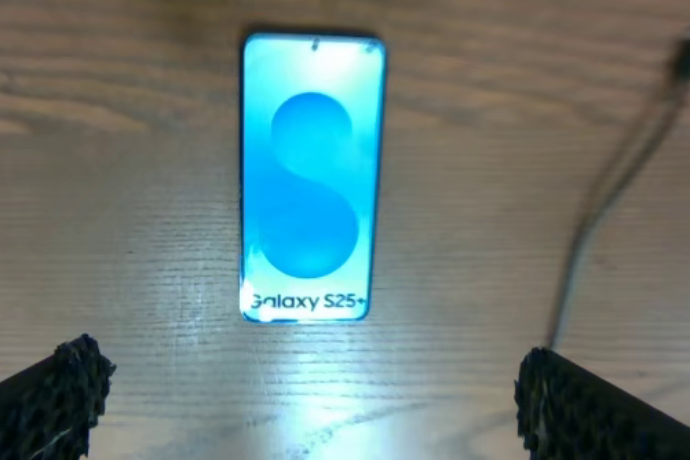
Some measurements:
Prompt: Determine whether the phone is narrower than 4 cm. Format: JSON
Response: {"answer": false}

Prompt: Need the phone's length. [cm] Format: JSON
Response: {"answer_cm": 15.8}

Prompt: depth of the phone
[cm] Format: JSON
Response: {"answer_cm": 22.9}

